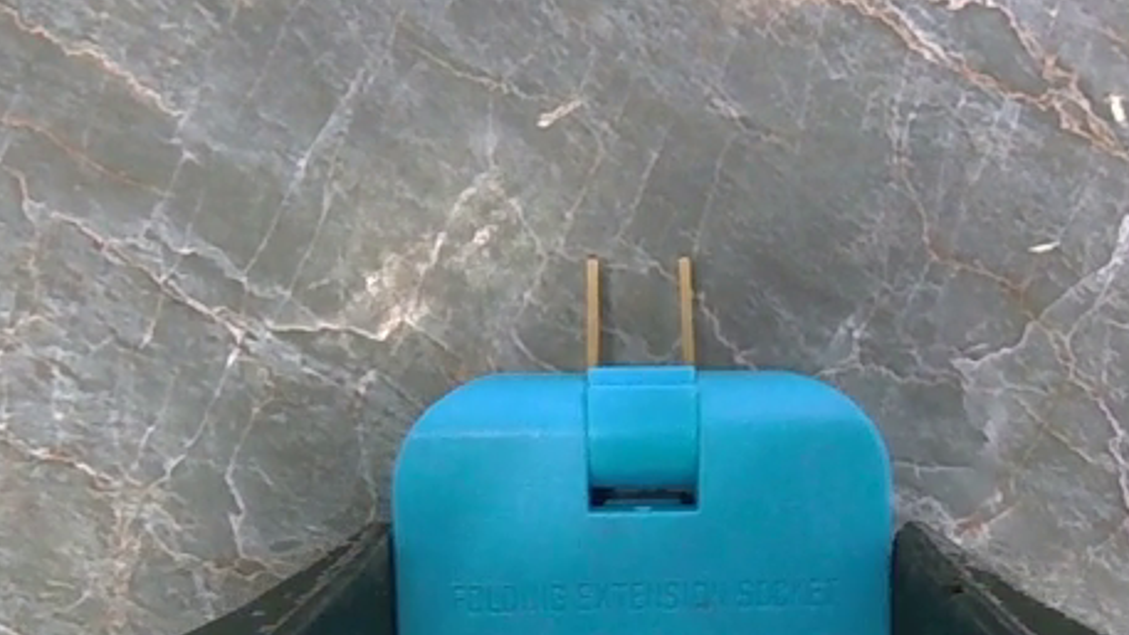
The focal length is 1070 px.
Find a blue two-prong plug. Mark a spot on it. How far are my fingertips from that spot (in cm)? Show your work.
Where the fingertips would meet: at (645, 544), depth: about 15.0 cm
Blue two-prong plug: at (638, 581), depth: about 13.7 cm
Ahead = object depth - fingertip depth = 13.7 - 15.0 = -1.3 cm
Right of the fingertips: about -0.1 cm
Down from the fingertips: about 0.3 cm
Distance = sqrt(ahead^2 + right^2 + down^2) = sqrt((-1.3)^2 + (-0.1)^2 + 0.3^2) = 1.3 cm
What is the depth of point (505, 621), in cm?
13.6
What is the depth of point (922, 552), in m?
0.134
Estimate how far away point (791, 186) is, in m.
0.151
